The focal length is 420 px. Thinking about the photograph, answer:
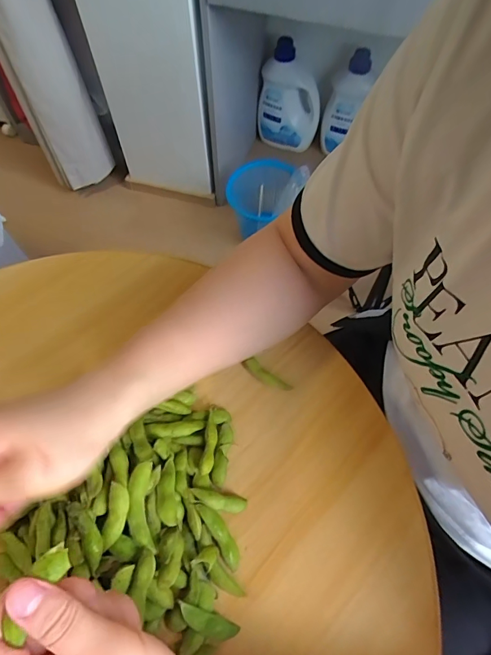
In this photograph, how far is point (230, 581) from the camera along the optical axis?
0.311 metres

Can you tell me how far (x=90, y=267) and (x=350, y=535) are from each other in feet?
1.204

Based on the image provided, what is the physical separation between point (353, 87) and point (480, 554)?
4.323 feet

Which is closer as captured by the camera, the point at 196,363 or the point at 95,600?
the point at 95,600

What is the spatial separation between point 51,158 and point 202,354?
152.4 centimetres

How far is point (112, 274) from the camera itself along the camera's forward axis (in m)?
0.459

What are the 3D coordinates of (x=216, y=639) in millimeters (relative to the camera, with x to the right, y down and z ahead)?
(-20, 223, 300)

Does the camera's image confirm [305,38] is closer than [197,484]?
No

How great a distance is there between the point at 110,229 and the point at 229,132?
1.744ft

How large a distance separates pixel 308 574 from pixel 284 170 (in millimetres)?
1208

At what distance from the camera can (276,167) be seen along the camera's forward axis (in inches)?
51.32

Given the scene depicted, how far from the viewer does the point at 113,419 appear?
257 mm

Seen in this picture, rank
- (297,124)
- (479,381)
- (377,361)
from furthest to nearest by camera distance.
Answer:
(297,124), (377,361), (479,381)

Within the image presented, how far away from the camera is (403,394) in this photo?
1.469ft

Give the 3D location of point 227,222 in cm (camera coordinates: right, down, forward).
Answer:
(-6.7, -38.2, 151.8)

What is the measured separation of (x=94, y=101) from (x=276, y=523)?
141.9cm

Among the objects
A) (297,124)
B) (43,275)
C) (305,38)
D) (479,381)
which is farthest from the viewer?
(297,124)

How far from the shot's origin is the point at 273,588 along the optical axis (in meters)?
0.318

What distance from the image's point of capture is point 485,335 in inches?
9.69

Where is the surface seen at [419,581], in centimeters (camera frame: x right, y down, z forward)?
(13.2, 19.3, 31.8)

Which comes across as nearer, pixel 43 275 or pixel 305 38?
pixel 43 275

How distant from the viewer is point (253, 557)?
328 millimetres

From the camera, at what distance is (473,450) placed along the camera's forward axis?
0.277 metres
